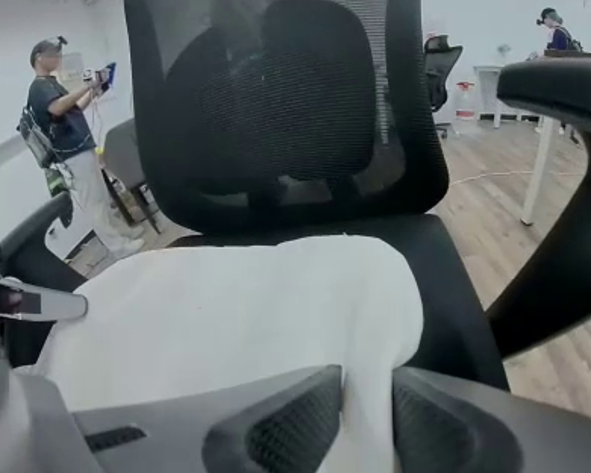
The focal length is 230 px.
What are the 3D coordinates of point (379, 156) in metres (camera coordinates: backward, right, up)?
(-0.262, 0.099, 0.100)

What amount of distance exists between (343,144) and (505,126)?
3.120 meters

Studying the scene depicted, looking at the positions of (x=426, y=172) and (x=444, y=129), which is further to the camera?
(x=444, y=129)

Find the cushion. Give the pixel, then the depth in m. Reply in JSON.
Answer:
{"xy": [225, 314], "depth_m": 0.190}

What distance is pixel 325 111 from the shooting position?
25.7cm

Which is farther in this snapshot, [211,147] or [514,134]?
[514,134]

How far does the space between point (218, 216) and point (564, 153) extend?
2.622 metres

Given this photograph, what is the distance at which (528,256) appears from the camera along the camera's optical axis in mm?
574

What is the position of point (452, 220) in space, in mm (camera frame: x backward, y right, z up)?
(-881, 703, 86)

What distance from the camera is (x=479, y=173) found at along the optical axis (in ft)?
3.749

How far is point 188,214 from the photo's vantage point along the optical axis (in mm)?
418

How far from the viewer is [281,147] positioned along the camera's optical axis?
0.297m

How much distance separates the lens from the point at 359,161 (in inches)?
10.74

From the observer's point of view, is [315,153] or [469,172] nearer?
[315,153]

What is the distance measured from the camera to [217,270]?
218 mm

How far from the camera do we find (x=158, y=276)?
9.12 inches

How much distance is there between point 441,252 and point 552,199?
1334 mm

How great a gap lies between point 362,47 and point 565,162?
2182 millimetres

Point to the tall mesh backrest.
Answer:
[282, 65]
